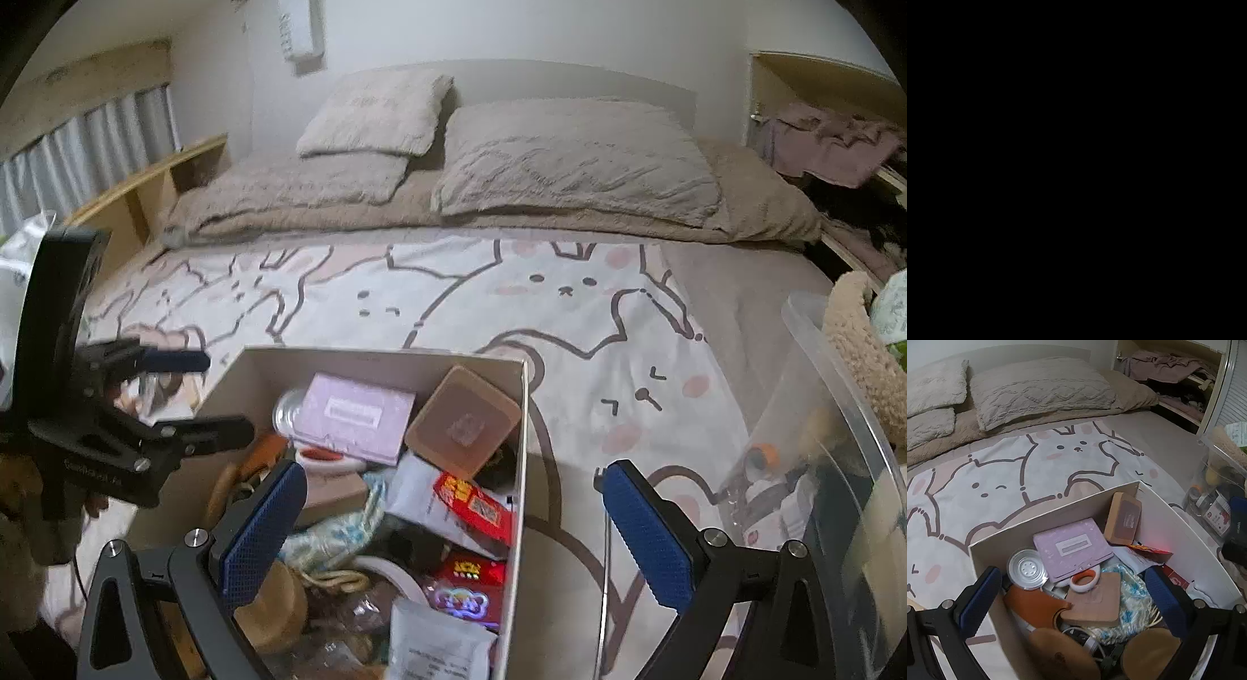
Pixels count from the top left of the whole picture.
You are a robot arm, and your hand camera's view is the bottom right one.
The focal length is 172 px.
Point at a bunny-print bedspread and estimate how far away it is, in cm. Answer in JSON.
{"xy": [1006, 483], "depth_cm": 38.8}
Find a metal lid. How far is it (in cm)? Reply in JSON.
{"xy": [1026, 568], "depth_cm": 21.2}
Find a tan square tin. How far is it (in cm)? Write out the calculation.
Location: (1122, 519)
Opposite edges: (1116, 545), (1129, 495)
Size in pixels = √((1129 − 1116)² + (545 − 495)²) = 52 px
Real size ≈ 7.7 cm
Distance = focal length × real size / size in pixels = 172 × 7.7 / 52 = 25.5 cm
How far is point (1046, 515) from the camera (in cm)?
20.2
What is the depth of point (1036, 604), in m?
0.18
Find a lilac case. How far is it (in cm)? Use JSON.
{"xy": [1073, 546], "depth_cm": 22.1}
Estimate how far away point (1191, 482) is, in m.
0.36
